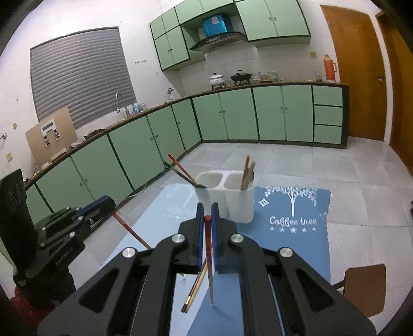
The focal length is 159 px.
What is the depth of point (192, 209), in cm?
49.5
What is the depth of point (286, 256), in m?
0.062
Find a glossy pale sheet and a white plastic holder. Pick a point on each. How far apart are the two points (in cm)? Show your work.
Glossy pale sheet: pixel (155, 232), depth ≈ 43.5 cm
White plastic holder: pixel (227, 196), depth ≈ 36.4 cm
Difference across the image ≈ 24.2 cm
Depth difference = 43.5 - 36.4 = 7.1 cm
Distance = √(difference across the image² + depth difference²) = √(24.2² + 7.1²) = 25.2 cm
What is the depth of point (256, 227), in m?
0.375
